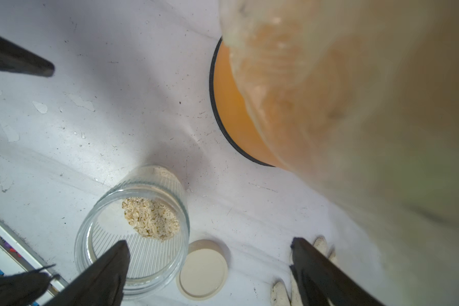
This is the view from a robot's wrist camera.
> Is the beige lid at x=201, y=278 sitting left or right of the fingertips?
Left
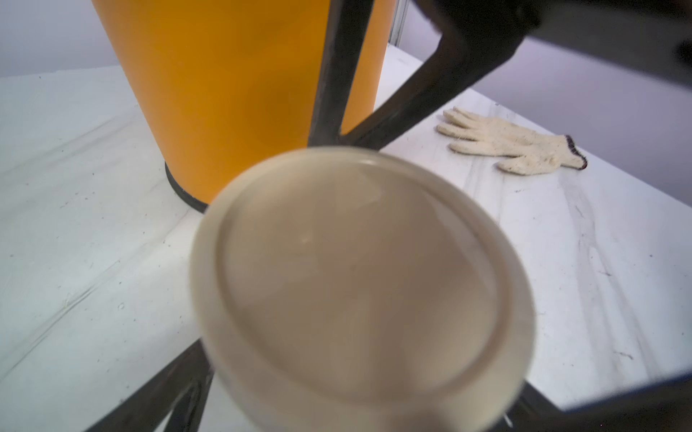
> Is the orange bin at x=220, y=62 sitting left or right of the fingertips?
Left
